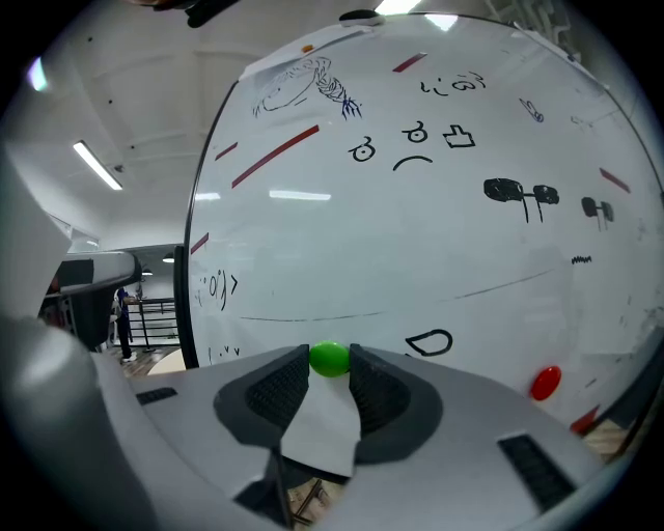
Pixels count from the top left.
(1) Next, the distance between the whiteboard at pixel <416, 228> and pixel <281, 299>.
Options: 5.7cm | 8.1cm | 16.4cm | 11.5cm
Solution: 11.5cm
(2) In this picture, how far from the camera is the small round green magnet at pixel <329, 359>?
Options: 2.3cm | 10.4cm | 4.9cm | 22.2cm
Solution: 10.4cm
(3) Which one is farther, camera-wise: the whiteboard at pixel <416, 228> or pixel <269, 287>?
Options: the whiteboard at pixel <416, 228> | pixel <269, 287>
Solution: pixel <269, 287>
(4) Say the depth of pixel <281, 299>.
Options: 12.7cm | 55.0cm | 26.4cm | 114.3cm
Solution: 12.7cm
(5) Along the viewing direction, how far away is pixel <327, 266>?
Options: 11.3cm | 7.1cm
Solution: 11.3cm
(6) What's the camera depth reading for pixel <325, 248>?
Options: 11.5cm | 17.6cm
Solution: 11.5cm
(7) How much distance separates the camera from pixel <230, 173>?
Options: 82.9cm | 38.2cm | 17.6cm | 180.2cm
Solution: 17.6cm
